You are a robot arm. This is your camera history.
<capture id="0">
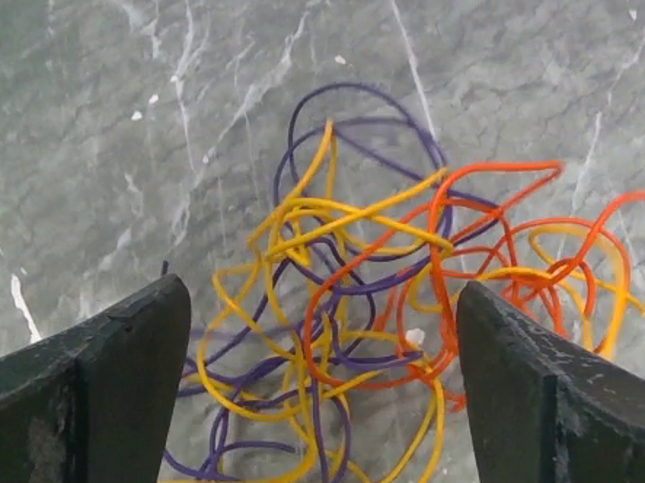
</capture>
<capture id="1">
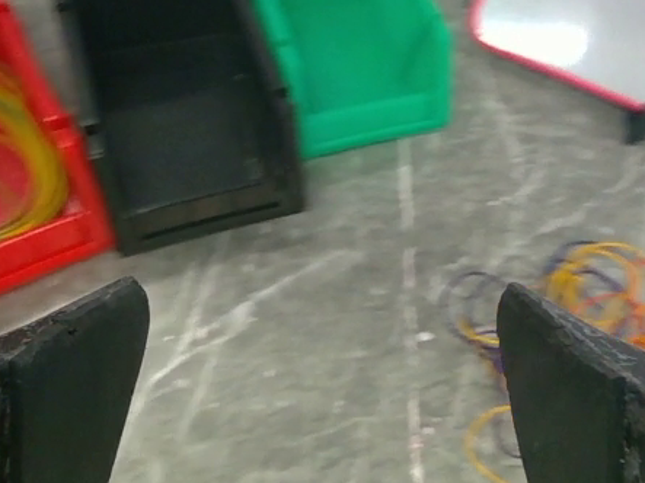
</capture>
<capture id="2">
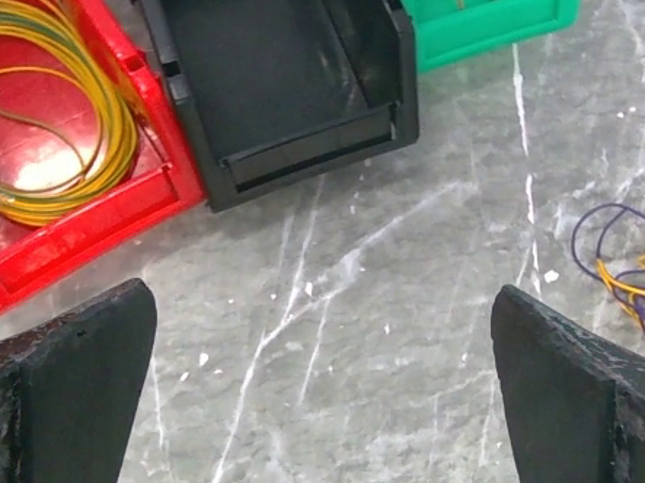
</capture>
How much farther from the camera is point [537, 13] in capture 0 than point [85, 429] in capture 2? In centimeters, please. 19.7 cm.
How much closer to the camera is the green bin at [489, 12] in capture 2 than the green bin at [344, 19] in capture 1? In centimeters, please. 16.1 cm.
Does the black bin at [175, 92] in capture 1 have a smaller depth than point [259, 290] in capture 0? No.
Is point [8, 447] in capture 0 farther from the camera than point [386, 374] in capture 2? No.
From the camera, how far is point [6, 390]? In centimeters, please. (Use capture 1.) 9.0 cm.
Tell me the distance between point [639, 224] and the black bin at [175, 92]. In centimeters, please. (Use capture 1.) 37.1 cm.
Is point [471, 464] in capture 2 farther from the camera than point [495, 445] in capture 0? Yes.
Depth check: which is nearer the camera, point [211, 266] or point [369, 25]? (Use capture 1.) Point [211, 266].
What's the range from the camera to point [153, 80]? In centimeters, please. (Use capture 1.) 45.9 cm.
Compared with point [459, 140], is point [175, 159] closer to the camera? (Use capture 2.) Yes.
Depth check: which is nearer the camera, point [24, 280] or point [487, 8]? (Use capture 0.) Point [24, 280].
